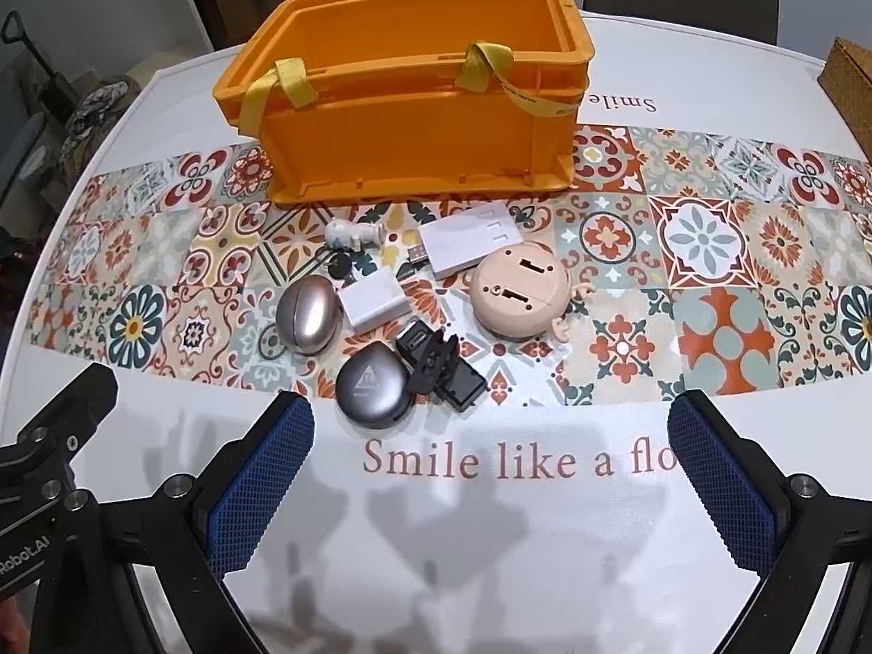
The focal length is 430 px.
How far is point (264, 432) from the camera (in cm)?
8.7
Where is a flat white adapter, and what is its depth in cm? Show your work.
Pixel: (473, 240)
Opposite edges: (426, 254), (514, 222)
Apparent span = √((514 - 426)² + (254 - 222)²) = 94 px
True span ≈ 7.5 cm
Depth = focal length × true span / apparent span = 430 × 7.5 / 94 = 34.3 cm
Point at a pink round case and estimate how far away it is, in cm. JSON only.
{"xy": [519, 296], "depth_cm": 29.2}
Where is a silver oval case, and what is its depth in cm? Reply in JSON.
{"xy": [306, 315], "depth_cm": 29.6}
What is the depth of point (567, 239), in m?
0.357
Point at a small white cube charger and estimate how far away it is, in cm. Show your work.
Pixel: (373, 305)
Opposite edges: (343, 314), (400, 287)
Apparent span = √((400 - 343)² + (314 - 287)²) = 63 px
True span ≈ 4.8 cm
Depth = focal length × true span / apparent span = 430 × 4.8 / 63 = 32.8 cm
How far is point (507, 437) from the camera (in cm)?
27.7
